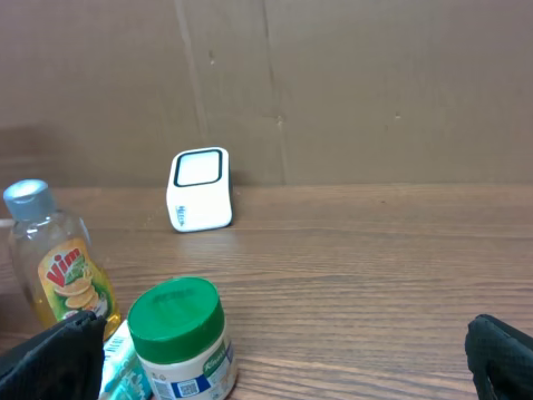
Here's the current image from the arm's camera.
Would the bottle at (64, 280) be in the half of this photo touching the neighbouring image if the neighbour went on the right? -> no
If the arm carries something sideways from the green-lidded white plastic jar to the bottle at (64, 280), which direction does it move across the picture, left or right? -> left
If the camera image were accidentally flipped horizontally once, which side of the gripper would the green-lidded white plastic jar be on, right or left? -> right
